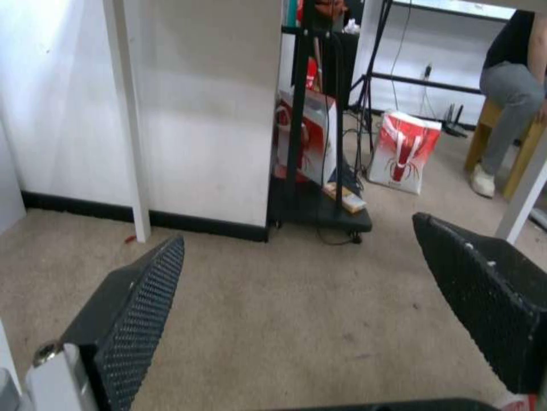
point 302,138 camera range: 1.154 m
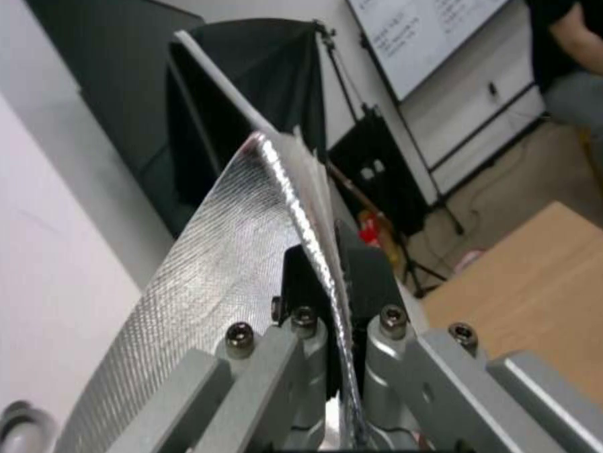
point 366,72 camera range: 2.391 m
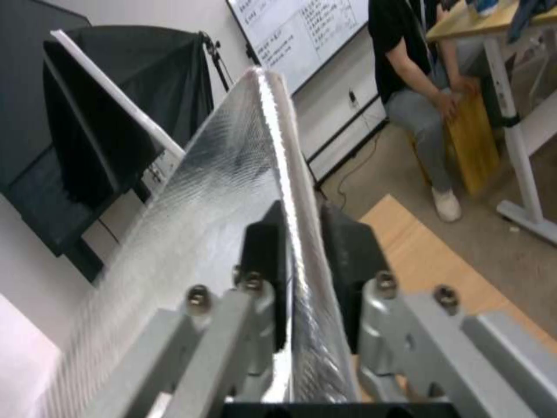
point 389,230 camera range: 0.650 m
